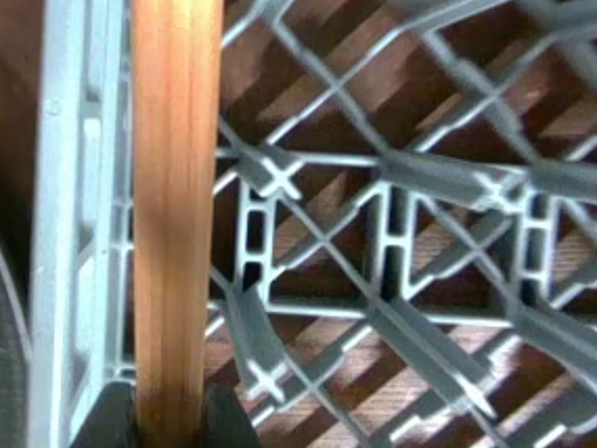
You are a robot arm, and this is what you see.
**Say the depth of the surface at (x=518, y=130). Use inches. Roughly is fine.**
10

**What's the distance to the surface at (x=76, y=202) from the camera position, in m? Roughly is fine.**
0.16

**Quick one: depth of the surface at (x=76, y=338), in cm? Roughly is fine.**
18

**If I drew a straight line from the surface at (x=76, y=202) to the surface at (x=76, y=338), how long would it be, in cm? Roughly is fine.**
4

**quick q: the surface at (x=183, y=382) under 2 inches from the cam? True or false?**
False.

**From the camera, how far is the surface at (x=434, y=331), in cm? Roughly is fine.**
27

